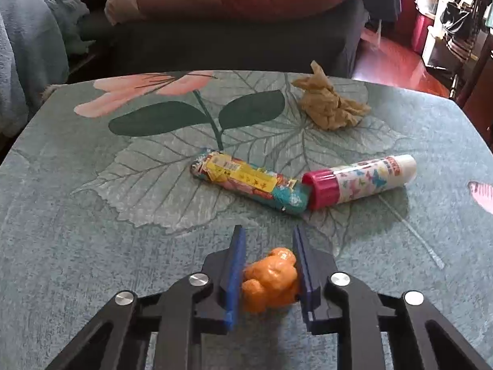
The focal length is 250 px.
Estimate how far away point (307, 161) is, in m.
0.176
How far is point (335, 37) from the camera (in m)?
0.355
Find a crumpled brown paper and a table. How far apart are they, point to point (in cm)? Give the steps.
Crumpled brown paper: at (329, 104), depth ≈ 18.9 cm
Table: at (69, 235), depth ≈ 12.1 cm
Gap across the image ≈ 20.6 cm
Depth gap = 18.9 - 12.1 = 6.8 cm
Straight-line distance = √(gap across the image² + depth gap²) = √(20.6² + 6.8²) = 21.7 cm
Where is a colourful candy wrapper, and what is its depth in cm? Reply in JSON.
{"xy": [251, 182], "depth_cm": 14.8}
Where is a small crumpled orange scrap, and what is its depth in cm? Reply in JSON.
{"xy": [269, 279], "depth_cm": 8.6}
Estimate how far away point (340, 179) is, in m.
0.140
